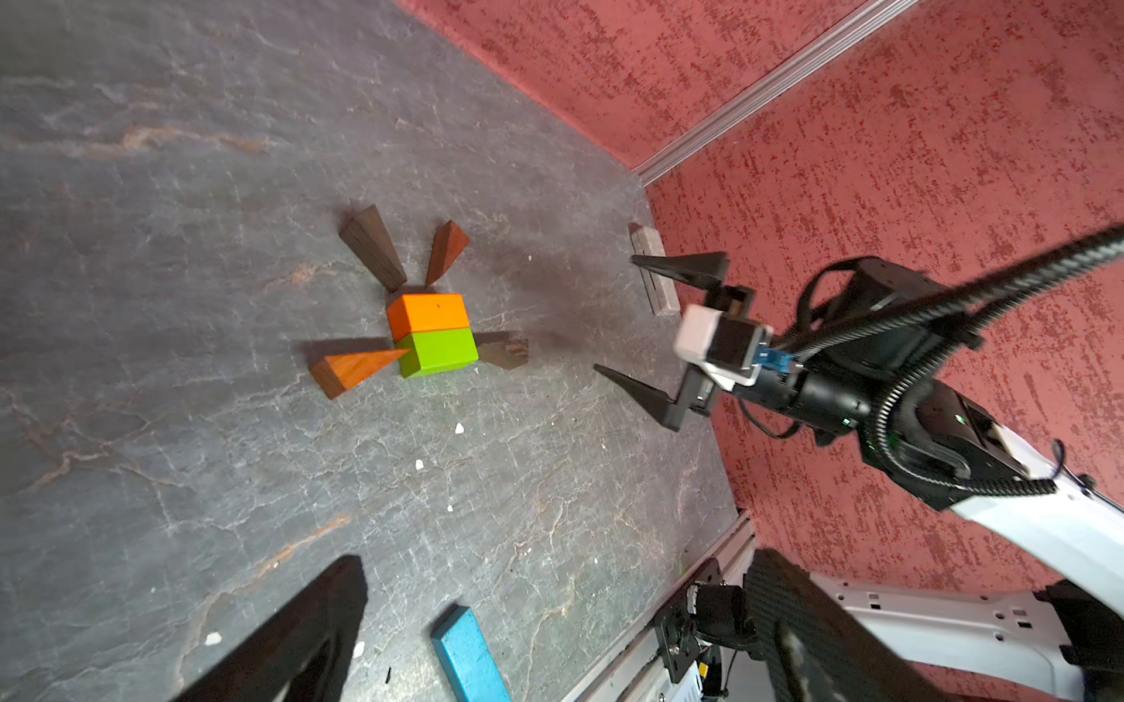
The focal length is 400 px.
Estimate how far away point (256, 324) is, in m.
0.265
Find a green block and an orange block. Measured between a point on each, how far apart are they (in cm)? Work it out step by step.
Green block: pixel (442, 352), depth ≈ 33.4 cm
Orange block: pixel (419, 313), depth ≈ 32.8 cm
Gap in the image plane ≈ 3.5 cm
Depth gap = 33.4 − 32.8 = 0.6 cm
Total distance = √(gap in the image plane² + depth gap²) = √(3.5² + 0.6²) = 3.6 cm
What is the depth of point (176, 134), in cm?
26.3
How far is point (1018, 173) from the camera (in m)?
0.572
